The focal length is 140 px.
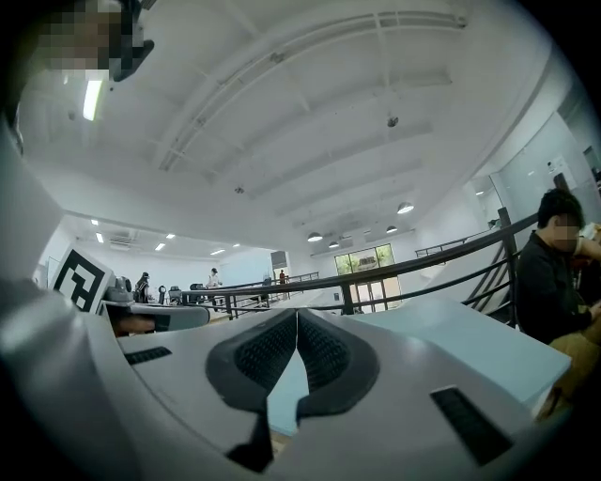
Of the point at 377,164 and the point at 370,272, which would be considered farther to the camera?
the point at 377,164

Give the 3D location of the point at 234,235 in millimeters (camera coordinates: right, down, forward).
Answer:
(-2062, -97, 4206)

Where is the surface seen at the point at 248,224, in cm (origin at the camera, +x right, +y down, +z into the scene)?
(-175.0, -48.6, 462.1)

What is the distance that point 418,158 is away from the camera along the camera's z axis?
3.260 metres

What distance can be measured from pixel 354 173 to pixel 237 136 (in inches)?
133.96

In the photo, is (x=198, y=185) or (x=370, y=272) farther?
(x=198, y=185)

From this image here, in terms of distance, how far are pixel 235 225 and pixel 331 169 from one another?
3.369 m

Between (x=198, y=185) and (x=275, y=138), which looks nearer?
(x=275, y=138)

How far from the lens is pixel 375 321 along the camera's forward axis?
26.87 inches

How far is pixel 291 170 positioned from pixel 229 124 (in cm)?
200.2

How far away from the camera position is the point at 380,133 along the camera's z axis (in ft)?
8.802

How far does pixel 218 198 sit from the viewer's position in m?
3.639

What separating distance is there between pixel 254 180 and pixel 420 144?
4821mm

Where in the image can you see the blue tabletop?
[451, 344]

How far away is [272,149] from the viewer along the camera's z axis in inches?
114.98

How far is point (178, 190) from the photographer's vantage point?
271.5 cm

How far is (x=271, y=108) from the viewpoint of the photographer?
194.1 cm

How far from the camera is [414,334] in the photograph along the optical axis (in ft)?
1.345
